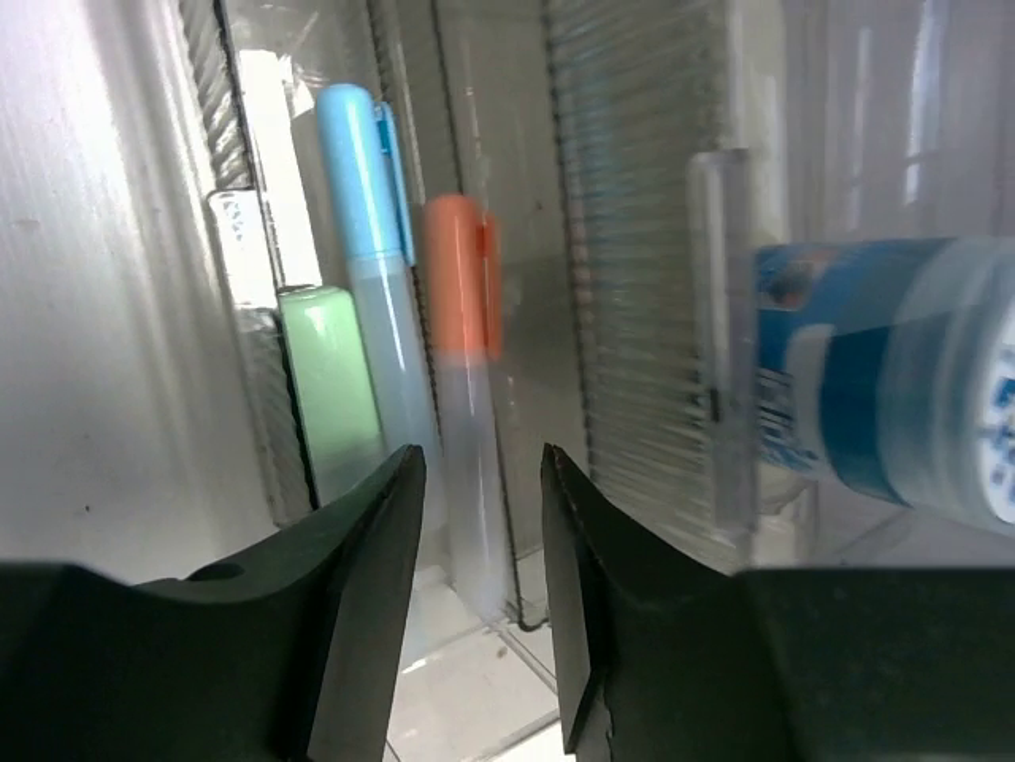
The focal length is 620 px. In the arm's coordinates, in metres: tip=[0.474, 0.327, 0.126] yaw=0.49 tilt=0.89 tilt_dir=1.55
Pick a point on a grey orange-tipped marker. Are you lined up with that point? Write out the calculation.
Grey orange-tipped marker: pixel (460, 286)
Spot straight below the gripper: (434, 438)
Gap right in the picture ≈ 0.016 m
Gap up in the picture ≈ 0.043 m
Picture right, in the arm's axes = (cos(yaw), sin(yaw)) = (cos(0.49), sin(0.49)) = (0.882, 0.471)
Picture up, in the arm's axes = (-sin(yaw), cos(yaw)) = (-0.471, 0.882)
Move = gap right · picture right + gap up · picture up = 0.016 · (0.882, 0.471) + 0.043 · (-0.471, 0.882) = (-0.006, 0.045) m
Goal = tip + move = (0.474, 0.327) + (-0.006, 0.045) = (0.468, 0.372) m
Length of the move = √((-0.006)² + 0.045²) = 0.045 m
Lined up (within 0.02 m)? 0.045 ≥ 0.02, so no
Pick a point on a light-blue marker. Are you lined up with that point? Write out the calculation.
Light-blue marker: pixel (357, 175)
Spot straight below the gripper: (434, 438)
Gap right in the picture ≈ -0.022 m
Gap up in the picture ≈ 0.067 m
Picture right, in the arm's axes = (cos(yaw), sin(yaw)) = (cos(0.49), sin(0.49)) = (0.882, 0.471)
Picture up, in the arm's axes = (-sin(yaw), cos(yaw)) = (-0.471, 0.882)
Move = gap right · picture right + gap up · picture up = -0.022 · (0.882, 0.471) + 0.067 · (-0.471, 0.882) = (-0.051, 0.049) m
Goal = tip + move = (0.474, 0.327) + (-0.051, 0.049) = (0.423, 0.376) m
Length of the move = √((-0.051)² + 0.049²) = 0.071 m
Lined up (within 0.02 m)? 0.071 ≥ 0.02, so no
